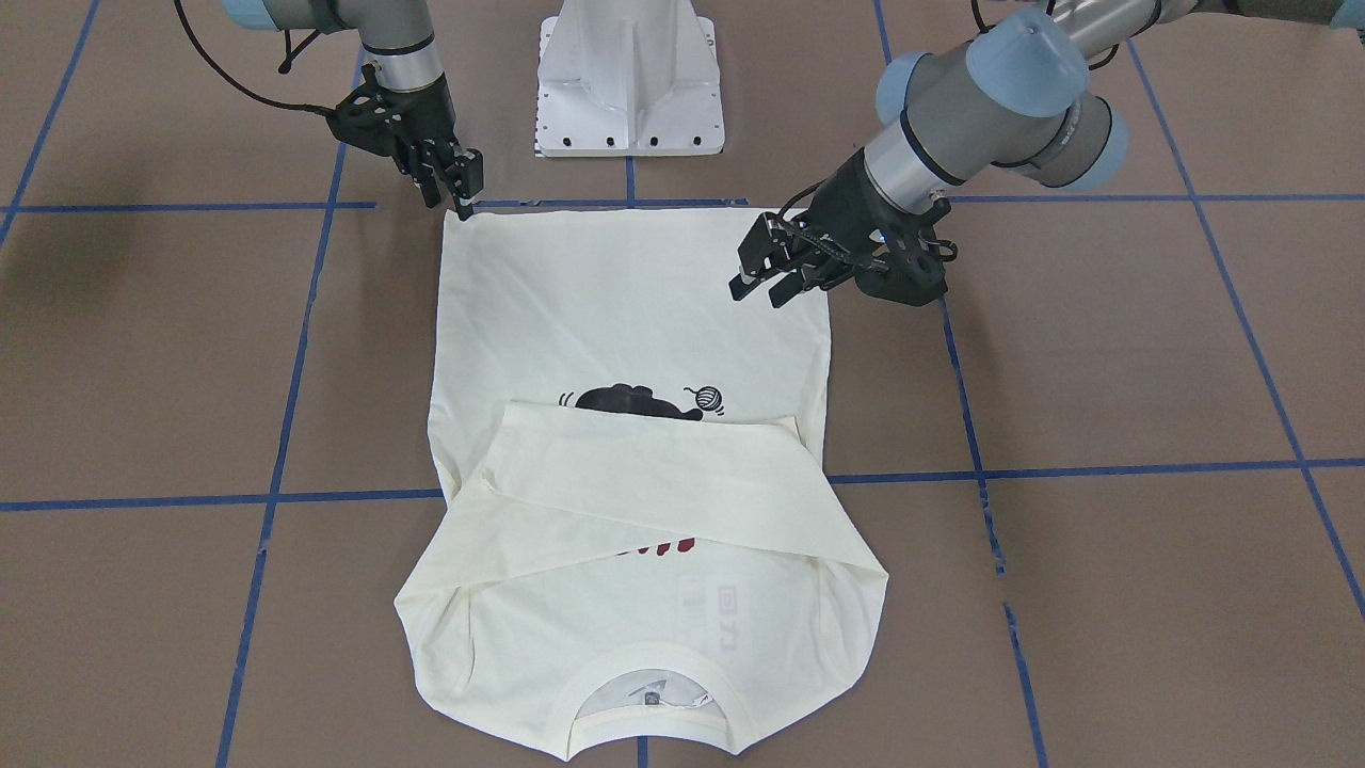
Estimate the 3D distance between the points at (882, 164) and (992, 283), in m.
0.471
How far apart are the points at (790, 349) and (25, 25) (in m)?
1.198
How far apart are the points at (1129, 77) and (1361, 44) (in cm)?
41.0
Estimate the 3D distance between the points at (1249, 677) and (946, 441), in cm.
38.8
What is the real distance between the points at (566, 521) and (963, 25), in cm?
100.1
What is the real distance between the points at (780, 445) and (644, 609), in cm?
23.5
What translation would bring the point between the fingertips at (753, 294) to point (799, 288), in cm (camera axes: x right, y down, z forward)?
4.4, -0.4, -1.4
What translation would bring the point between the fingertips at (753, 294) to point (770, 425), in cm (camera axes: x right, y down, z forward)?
3.1, 13.6, 12.3
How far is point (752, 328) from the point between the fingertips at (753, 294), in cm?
19.0
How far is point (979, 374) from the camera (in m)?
0.919
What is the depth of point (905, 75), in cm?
68.4
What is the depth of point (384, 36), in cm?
75.0
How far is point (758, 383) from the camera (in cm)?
88.8
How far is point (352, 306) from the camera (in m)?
0.916
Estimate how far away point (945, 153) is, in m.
0.544
